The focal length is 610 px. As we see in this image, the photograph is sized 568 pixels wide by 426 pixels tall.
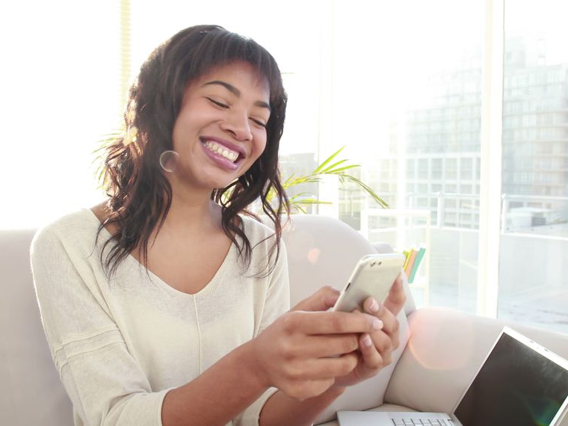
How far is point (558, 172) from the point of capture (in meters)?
3.39

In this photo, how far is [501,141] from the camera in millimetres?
3640

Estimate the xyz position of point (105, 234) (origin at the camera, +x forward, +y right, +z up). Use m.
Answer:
(1.19, -0.36, -0.04)

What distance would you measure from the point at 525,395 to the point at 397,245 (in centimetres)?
291

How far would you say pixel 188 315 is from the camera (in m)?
1.21

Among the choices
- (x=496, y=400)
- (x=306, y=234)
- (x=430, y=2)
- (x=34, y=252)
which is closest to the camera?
(x=34, y=252)

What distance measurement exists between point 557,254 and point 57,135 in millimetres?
2742

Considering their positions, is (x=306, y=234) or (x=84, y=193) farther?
(x=84, y=193)

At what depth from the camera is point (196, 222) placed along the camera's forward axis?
1320 mm

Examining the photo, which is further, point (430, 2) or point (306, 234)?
point (430, 2)

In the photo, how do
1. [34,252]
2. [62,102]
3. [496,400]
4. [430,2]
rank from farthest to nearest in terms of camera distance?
[430,2] → [62,102] → [496,400] → [34,252]

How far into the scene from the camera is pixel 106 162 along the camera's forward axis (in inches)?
51.5

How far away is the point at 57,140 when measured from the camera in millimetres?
3016

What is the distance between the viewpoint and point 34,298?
56.6 inches

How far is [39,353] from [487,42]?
315 cm

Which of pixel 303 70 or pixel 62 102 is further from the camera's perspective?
pixel 303 70

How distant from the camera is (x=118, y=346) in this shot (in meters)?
1.09

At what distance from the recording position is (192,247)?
1300 mm

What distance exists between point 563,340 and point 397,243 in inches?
106

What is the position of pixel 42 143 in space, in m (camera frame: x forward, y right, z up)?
(2.96, -1.21, 0.35)

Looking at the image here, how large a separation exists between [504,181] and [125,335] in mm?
3004

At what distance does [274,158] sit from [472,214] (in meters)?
2.69

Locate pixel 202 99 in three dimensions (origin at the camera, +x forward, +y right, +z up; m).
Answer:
(1.16, -0.16, 0.22)
